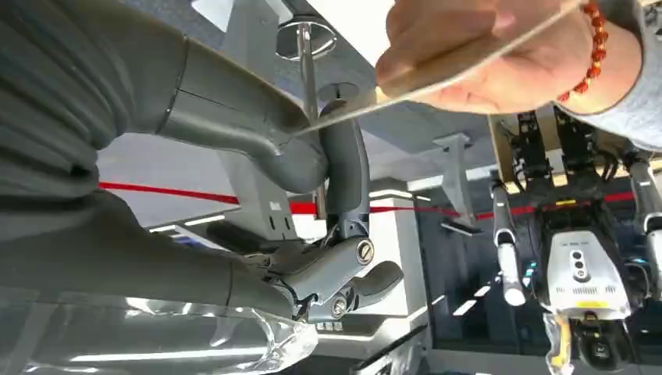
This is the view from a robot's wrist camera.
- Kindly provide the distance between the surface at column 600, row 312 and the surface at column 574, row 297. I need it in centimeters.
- 10.6 centimeters.
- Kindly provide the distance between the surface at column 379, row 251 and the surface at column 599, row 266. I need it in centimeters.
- 408.2 centimeters.
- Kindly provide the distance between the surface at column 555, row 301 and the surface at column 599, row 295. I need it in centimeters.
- 16.8 centimeters.
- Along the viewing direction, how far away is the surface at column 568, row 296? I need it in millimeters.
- 1499 millimeters.
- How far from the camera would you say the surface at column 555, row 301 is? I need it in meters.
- 1.527 meters.
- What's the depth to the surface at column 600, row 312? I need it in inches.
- 57.0 inches.
